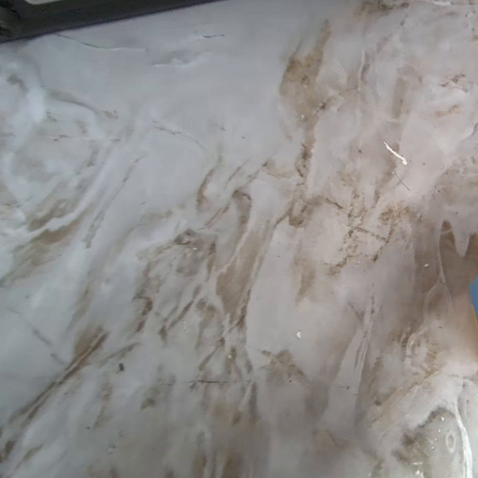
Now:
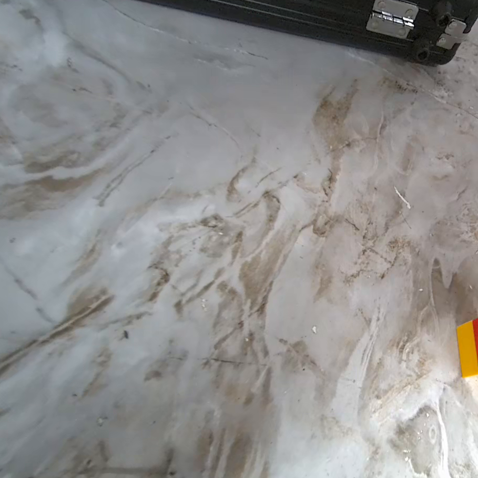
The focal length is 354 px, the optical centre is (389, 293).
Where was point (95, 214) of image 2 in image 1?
[85, 257]
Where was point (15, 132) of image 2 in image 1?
[17, 196]
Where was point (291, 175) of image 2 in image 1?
[260, 165]
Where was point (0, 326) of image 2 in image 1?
[28, 373]
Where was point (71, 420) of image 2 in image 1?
[88, 450]
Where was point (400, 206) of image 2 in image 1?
[394, 164]
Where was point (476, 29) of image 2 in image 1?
out of view
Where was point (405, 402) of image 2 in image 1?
[412, 405]
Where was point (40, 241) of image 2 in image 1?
[47, 292]
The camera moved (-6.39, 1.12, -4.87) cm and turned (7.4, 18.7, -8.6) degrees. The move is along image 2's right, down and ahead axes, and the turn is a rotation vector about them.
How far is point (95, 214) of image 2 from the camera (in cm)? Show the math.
In image 1: (85, 257)
Lens distortion: small
Without the rotation = (85, 257) rotated by (-7.4, -18.7, 8.6) degrees = (-186, 220)
Disparity in x = -186 − 95 = -281 px
Pixels from centre = -186 − 389 = -575 px
Depth = (focal length × move right − pixels from centre × move ahead) ÷ disparity = (354 × (-6.39) − (-575) × (-4.87)) ÷ (-281) = (-2262.06 − 2800.25) ÷ (-281) = -5062.31 ÷ (-281) = 18.0 cm
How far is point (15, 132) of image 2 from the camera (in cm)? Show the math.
In image 1: (17, 196)
Lens distortion: small, but non-square pixels can throw off triangulation
Depth by eye ≈ 17.7 cm
